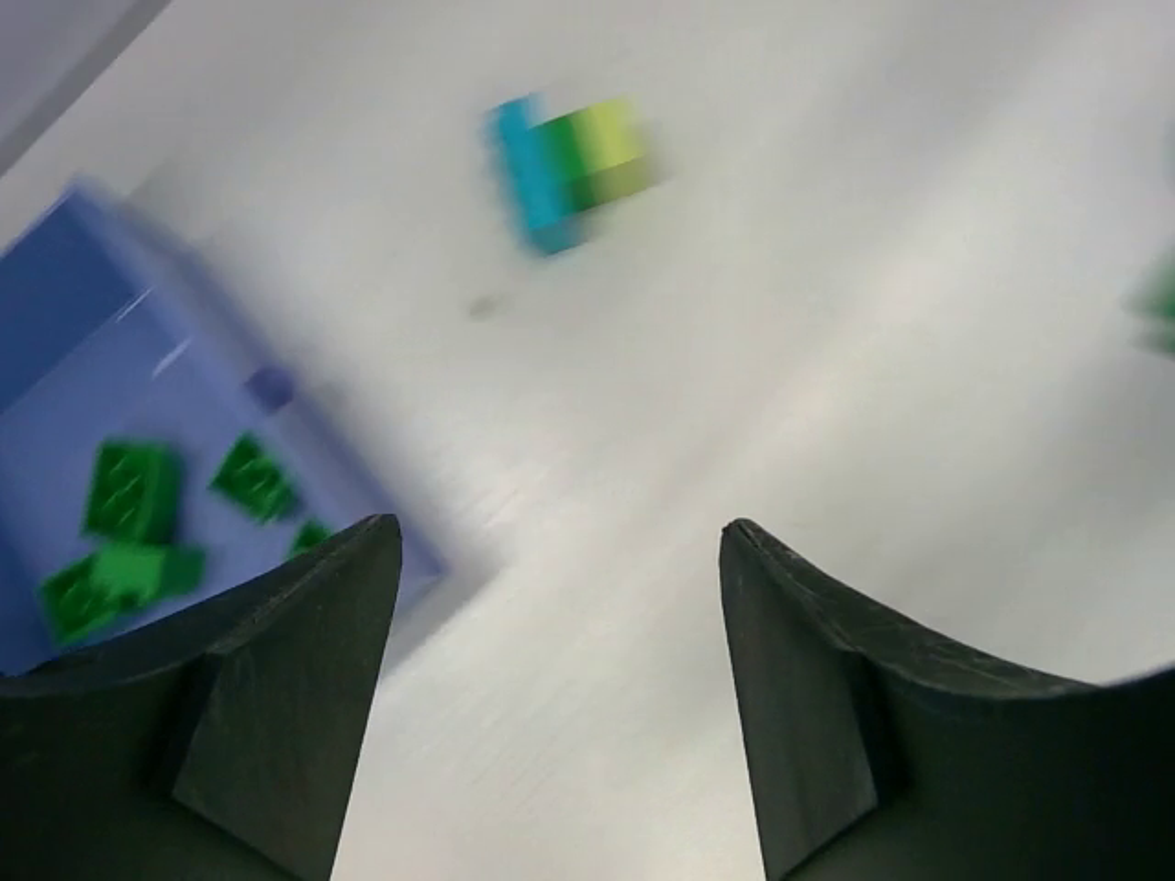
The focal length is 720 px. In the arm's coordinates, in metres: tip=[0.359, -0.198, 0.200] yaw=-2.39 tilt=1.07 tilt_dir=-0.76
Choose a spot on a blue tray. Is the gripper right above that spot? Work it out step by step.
Blue tray: pixel (111, 349)
Where the gripper would land: (611, 561)
Error right in the image: about -0.255 m
Error up in the image: about 0.106 m
Image right, in the arm's axes = (cos(yaw), sin(yaw)) = (cos(-2.39), sin(-2.39)) = (-0.731, -0.683)
Image up, in the arm's axes = (-sin(yaw), cos(yaw)) = (0.683, -0.731)
Move = error right * image right + error up * image up = -0.255 * (-0.731, -0.683) + 0.106 * (0.683, -0.731) = (0.259, 0.097) m
Target = tip + move = (0.359, -0.198) + (0.259, 0.097) = (0.618, -0.101) m
Length of the move = sqrt(0.259^2 + 0.097^2) = 0.277 m
Lined up (within 0.02 m)? 0.277 >= 0.02, so no
